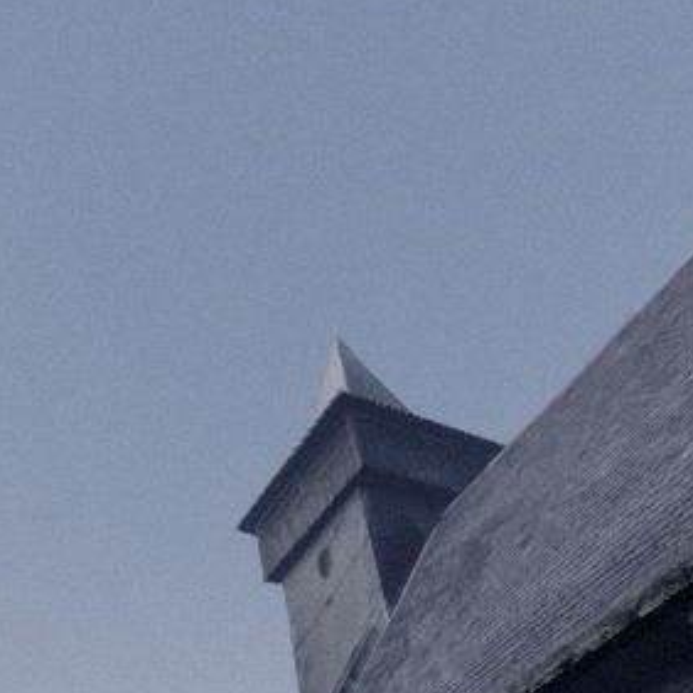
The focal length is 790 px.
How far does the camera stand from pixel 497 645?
7142 millimetres

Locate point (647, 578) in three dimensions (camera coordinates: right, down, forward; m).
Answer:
(2.09, 1.64, 5.20)

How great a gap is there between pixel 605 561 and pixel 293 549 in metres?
9.71

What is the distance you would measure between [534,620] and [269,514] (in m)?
10.4

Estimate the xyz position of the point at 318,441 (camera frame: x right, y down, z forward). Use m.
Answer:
(-0.56, 2.01, 15.56)

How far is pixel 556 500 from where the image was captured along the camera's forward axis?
8842 millimetres

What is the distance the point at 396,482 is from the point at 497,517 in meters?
3.97

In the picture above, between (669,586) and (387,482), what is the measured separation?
32.1 ft

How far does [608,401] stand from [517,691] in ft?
17.2

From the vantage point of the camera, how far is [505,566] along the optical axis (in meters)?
8.74

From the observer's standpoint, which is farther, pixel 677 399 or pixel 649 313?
pixel 649 313

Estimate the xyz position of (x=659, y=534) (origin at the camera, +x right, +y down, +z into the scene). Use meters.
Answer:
(2.43, 1.49, 5.86)

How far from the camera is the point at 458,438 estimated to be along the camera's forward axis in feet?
53.4

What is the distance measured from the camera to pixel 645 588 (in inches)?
192

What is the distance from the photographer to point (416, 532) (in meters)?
14.1

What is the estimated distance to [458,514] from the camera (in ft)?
43.3

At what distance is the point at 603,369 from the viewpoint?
11326mm

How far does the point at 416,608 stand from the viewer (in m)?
11.1

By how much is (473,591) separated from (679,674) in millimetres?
4244
